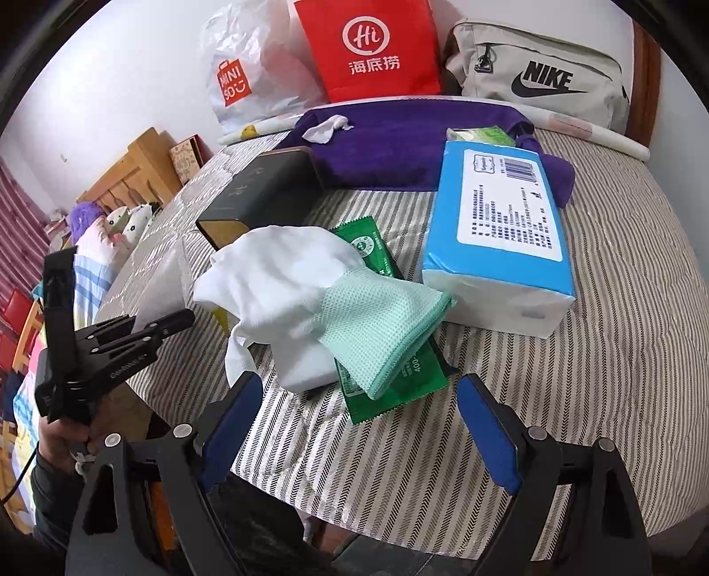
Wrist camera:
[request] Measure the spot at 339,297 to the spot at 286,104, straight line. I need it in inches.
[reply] Just about 19.9 in.
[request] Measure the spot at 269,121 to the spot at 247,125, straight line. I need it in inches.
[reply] Just about 2.5 in.
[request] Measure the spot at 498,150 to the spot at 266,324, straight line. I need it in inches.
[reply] Just about 8.8 in.
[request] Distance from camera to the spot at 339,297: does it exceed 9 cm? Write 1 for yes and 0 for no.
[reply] 1
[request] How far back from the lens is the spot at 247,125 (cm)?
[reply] Roughly 46.3 cm from the viewpoint.
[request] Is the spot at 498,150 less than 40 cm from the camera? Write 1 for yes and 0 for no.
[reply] 1
